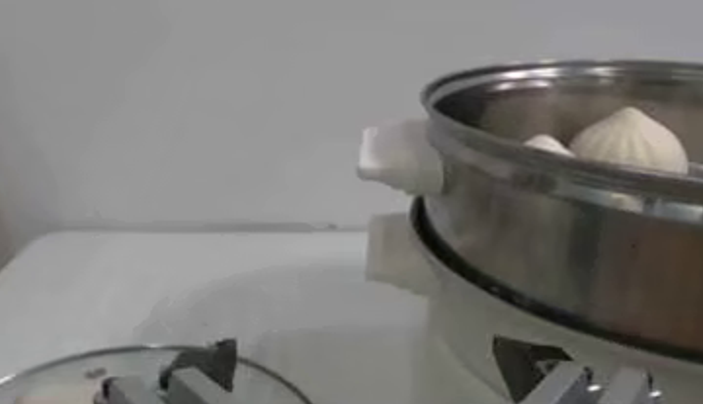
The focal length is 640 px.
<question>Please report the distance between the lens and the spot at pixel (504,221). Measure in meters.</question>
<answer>0.285 meters</answer>
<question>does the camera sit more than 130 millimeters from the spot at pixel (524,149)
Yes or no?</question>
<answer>Yes</answer>
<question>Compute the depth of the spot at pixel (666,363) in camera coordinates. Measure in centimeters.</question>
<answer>24.9 centimeters</answer>
